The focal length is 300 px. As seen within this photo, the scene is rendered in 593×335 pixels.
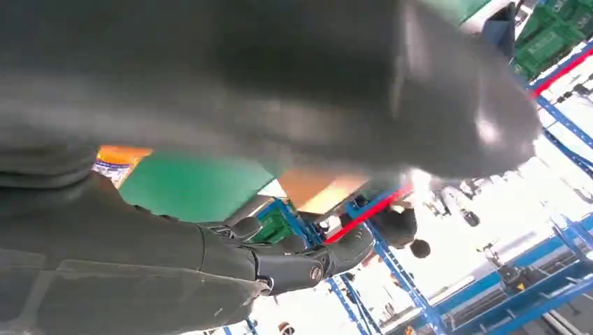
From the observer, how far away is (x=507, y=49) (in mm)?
824

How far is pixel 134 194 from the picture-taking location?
1.715 feet

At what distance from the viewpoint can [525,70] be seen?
93.12 inches
